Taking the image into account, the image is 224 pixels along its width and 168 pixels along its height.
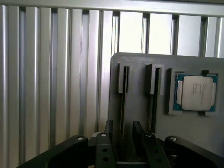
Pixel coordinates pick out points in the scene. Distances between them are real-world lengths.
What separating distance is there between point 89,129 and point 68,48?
111 millimetres

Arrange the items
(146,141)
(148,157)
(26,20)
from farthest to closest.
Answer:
1. (26,20)
2. (146,141)
3. (148,157)

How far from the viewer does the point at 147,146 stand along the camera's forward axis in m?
0.09

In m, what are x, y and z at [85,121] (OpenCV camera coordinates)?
(-0.035, 0.048, 0.185)

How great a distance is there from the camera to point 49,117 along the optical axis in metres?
0.18

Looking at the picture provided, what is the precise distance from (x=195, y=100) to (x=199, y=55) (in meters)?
0.07

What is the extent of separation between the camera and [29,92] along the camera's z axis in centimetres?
18.0

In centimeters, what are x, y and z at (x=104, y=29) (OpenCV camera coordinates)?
(-0.9, -7.4, 18.0)

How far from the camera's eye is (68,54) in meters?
0.18

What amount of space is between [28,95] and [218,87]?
0.802 feet

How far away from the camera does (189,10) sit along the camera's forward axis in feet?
0.60

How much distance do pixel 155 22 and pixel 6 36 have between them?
0.20m

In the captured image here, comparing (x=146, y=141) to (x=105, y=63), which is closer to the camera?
(x=146, y=141)

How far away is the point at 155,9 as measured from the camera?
0.18 meters

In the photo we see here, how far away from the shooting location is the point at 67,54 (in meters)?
0.18

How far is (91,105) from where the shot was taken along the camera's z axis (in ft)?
0.60

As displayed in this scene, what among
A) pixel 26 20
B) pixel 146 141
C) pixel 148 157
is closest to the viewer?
pixel 148 157

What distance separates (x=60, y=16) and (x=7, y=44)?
0.08 metres

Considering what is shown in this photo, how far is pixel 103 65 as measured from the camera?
0.594ft

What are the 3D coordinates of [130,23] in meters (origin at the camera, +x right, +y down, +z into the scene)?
(0.025, -0.082, 0.181)

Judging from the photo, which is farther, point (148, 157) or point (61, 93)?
point (61, 93)

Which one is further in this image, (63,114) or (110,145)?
(63,114)

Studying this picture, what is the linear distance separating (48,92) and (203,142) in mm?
219
